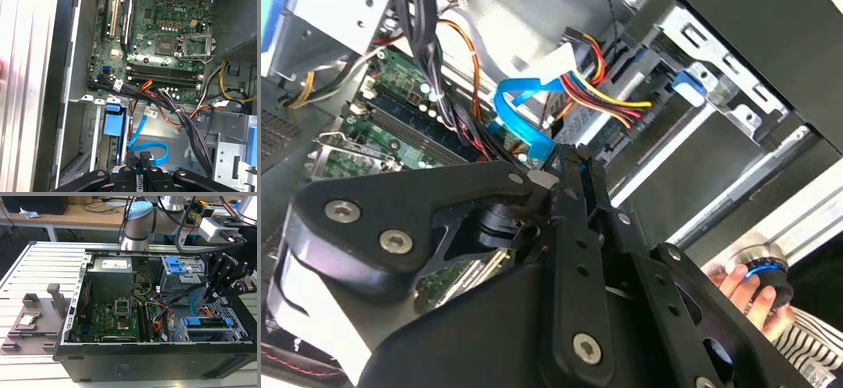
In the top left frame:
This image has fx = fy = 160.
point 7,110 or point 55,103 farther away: point 7,110
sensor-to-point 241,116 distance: 206 millimetres
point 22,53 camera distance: 371 millimetres
